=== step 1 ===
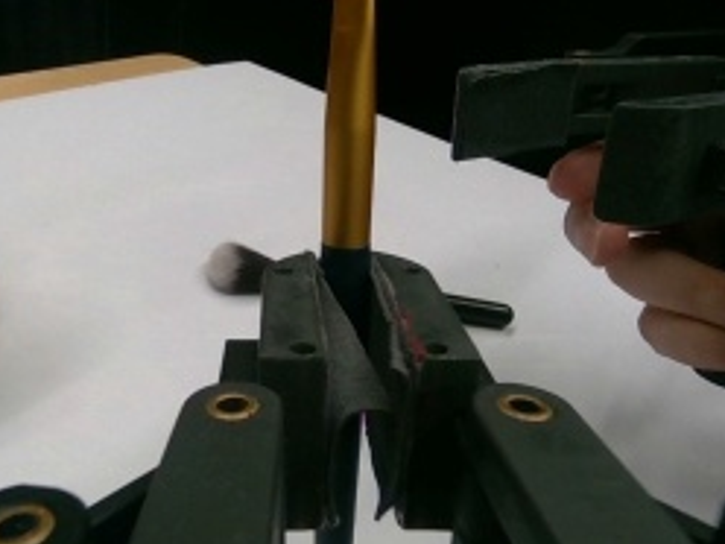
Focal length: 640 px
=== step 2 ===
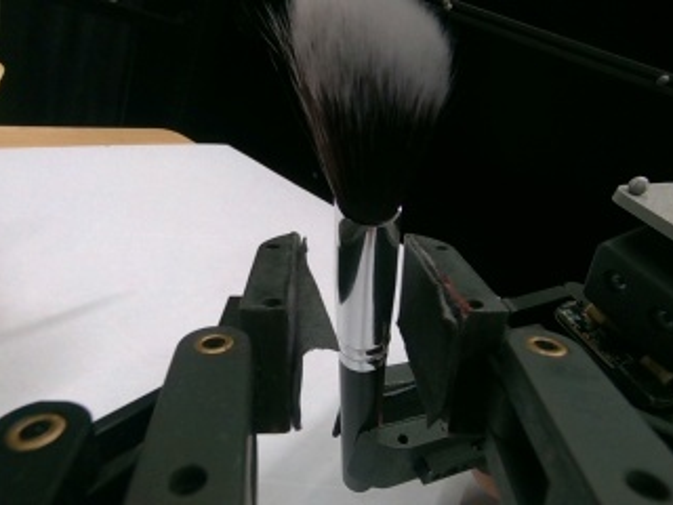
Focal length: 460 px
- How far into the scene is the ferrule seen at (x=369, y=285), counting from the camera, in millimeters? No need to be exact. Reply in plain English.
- 90 millimeters, roughly.
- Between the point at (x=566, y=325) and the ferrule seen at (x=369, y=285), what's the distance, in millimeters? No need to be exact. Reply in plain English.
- It's about 124 millimeters.
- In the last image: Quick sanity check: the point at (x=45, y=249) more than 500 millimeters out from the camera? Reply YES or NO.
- NO
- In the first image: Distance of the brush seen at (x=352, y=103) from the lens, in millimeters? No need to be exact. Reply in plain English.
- Maybe 80 millimeters.
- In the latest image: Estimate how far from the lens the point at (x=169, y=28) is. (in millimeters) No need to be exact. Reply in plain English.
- Roughly 1283 millimeters from the viewpoint.
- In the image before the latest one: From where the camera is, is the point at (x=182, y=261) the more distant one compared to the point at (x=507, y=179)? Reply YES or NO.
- NO
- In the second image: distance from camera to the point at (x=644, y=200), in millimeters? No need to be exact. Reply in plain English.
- That's 154 millimeters.
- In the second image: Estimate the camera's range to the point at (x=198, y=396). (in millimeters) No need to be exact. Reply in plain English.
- About 58 millimeters.
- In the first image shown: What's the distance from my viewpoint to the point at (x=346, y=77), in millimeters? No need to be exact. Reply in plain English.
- Somewhere near 79 millimeters.
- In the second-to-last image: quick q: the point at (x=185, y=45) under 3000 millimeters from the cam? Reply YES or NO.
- YES
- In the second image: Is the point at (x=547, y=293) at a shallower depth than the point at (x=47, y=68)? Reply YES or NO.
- YES
